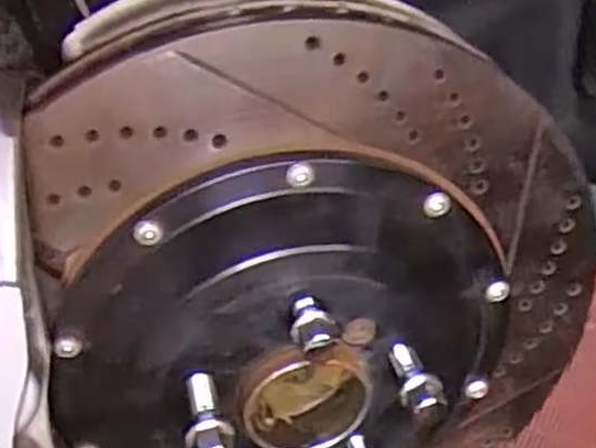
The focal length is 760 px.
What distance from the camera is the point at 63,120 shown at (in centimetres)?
33.0

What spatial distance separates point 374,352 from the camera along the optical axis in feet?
1.284

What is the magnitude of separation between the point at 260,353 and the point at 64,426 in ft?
0.379

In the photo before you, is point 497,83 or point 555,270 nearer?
point 497,83

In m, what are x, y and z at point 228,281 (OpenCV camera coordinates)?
(-0.032, 0.026, 0.351)

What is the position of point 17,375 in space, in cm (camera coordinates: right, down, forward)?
(-11.6, 6.3, 31.8)

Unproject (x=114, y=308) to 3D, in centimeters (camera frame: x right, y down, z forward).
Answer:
(-8.6, 4.0, 36.3)

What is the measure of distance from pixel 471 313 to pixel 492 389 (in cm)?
8.0

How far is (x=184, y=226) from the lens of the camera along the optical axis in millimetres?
349

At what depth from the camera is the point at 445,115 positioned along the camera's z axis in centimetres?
36.4

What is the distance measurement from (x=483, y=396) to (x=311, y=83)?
232mm

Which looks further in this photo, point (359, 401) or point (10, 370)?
point (359, 401)

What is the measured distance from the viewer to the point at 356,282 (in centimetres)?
36.5

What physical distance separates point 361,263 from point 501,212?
0.091 meters

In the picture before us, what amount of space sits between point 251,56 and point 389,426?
22.1cm

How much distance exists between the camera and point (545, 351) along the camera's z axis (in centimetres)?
46.8

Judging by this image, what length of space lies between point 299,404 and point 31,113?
0.209m

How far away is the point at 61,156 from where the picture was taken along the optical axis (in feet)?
1.110

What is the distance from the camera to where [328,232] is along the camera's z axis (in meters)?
0.355

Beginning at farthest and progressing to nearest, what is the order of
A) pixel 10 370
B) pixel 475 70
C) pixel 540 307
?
pixel 540 307
pixel 475 70
pixel 10 370

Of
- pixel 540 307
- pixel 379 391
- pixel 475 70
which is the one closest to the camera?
pixel 475 70

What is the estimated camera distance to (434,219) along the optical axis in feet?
1.244

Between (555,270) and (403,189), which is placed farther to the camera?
(555,270)
